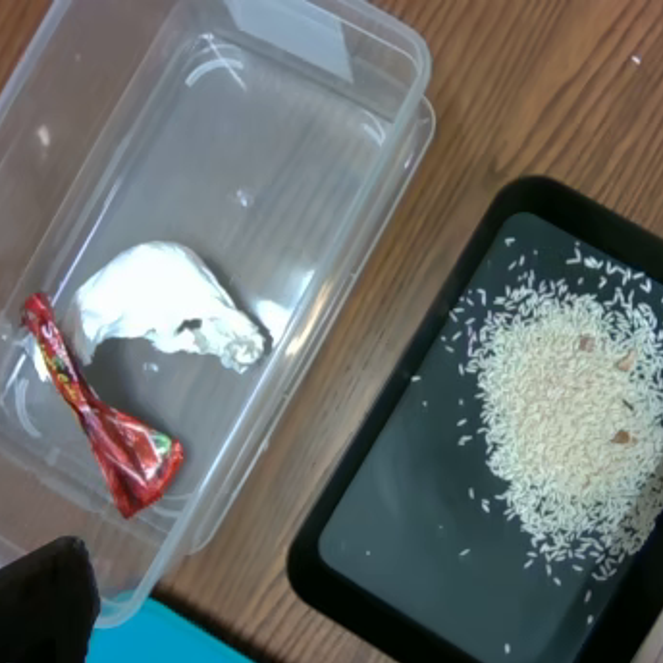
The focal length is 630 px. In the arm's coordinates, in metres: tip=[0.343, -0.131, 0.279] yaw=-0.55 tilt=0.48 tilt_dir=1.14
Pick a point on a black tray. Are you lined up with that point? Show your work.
Black tray: at (496, 627)
Where the gripper would land: (420, 424)
Gap right in the image: about 0.047 m
Gap up in the image: about -0.120 m
Image right, in the arm's axes = (cos(yaw), sin(yaw)) = (cos(-0.55), sin(-0.55)) = (0.853, -0.523)
Image up, in the arm's axes = (-sin(yaw), cos(yaw)) = (0.523, 0.853)
Move = gap right * image right + gap up * image up = 0.047 * (0.853, -0.523) + (-0.120) * (0.523, 0.853) = (-0.023, -0.127) m
New position = tip + move = (0.343, -0.131) + (-0.023, -0.127) = (0.320, -0.258) m
Length of the move = sqrt((-0.023)^2 + (-0.127)^2) = 0.129 m
Lined up (within 0.02 m)? 0.129 >= 0.02, so no
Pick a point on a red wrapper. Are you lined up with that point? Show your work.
Red wrapper: at (139, 453)
Where the gripper would land: (420, 424)
Gap right in the image: about -0.167 m
Gap up in the image: about -0.019 m
Image right, in the arm's axes = (cos(yaw), sin(yaw)) = (cos(-0.55), sin(-0.55)) = (0.853, -0.523)
Image up, in the arm's axes = (-sin(yaw), cos(yaw)) = (0.523, 0.853)
Move = gap right * image right + gap up * image up = -0.167 * (0.853, -0.523) + (-0.019) * (0.523, 0.853) = (-0.152, 0.071) m
New position = tip + move = (0.343, -0.131) + (-0.152, 0.071) = (0.191, -0.060) m
Length of the move = sqrt((-0.152)^2 + 0.071^2) = 0.168 m
Lined up (within 0.02 m)? 0.168 >= 0.02, so no
